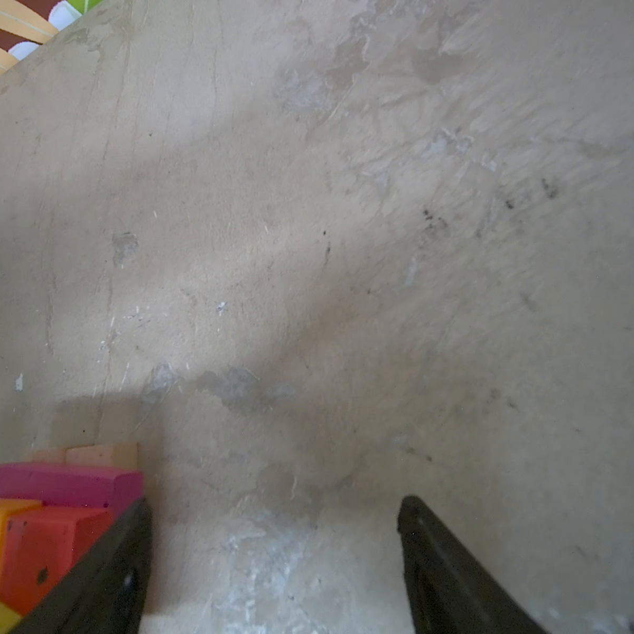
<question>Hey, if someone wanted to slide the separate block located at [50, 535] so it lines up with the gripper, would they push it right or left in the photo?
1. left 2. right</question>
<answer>2</answer>
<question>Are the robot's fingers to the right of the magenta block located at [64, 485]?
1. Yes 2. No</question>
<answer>1</answer>
